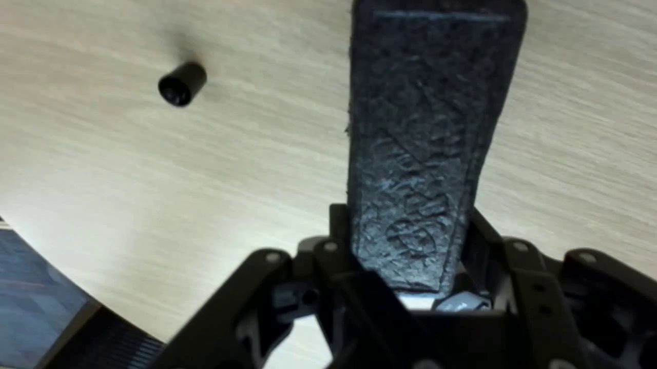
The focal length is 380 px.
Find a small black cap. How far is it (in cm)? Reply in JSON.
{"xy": [181, 83], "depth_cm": 19.0}
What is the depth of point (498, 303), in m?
0.114
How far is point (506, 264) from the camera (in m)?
0.114
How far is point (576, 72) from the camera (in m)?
0.177
